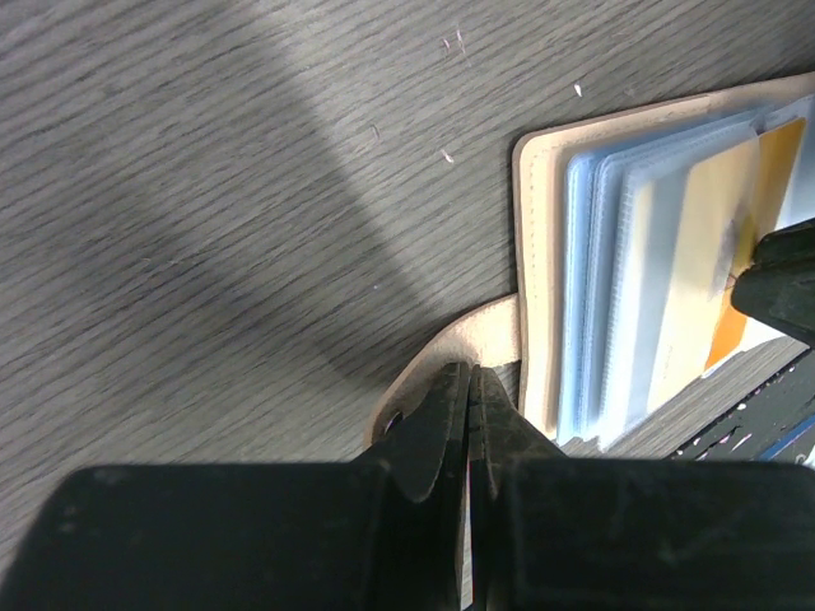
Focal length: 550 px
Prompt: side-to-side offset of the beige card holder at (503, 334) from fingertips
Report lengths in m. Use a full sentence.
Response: Laterally, the beige card holder at (503, 334) lies away from the gripper tips by 0.011 metres to the right.

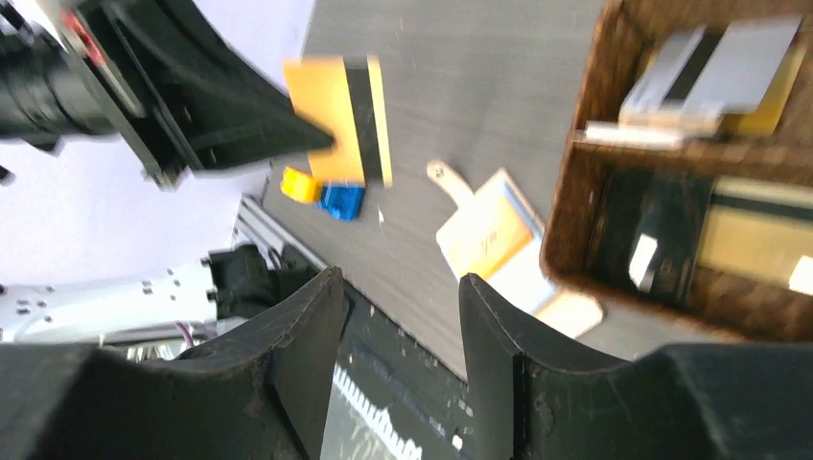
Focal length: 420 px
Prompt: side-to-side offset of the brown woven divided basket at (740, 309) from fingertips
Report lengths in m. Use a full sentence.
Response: Laterally, the brown woven divided basket at (740, 309) lies away from the gripper tips by 0.211 metres to the right.

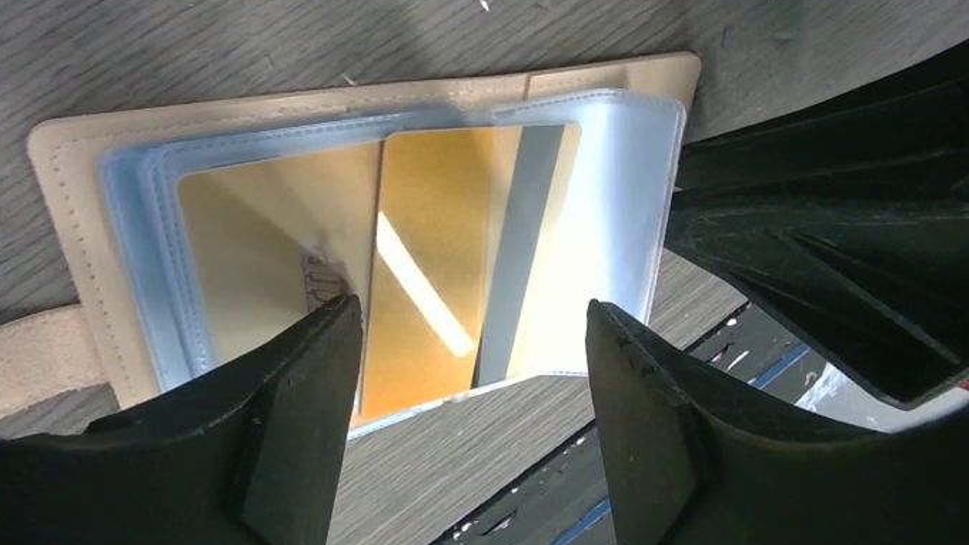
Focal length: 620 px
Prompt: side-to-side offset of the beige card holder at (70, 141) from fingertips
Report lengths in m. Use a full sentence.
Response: Laterally, the beige card holder at (70, 141) lies away from the gripper tips by 0.073 metres to the left.

